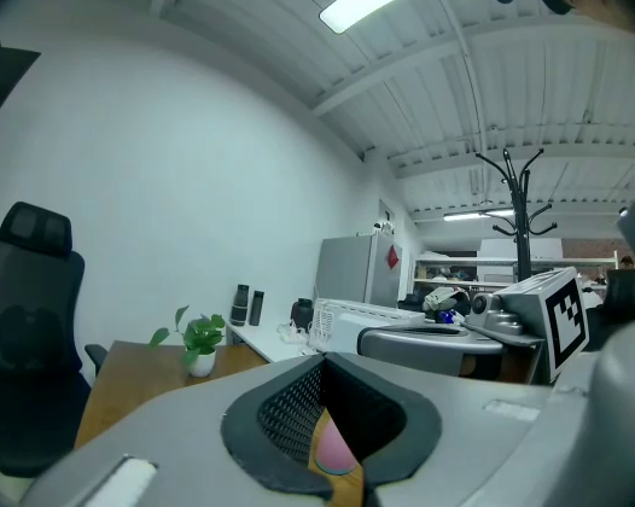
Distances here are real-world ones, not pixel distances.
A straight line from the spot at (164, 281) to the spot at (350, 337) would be 0.93 m long.
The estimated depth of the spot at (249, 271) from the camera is 1.10 m.
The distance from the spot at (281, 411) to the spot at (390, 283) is 1.43 m.
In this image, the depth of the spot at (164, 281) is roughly 0.76 m.
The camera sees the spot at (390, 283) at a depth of 1.36 m.
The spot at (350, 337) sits 0.67 m from the camera.
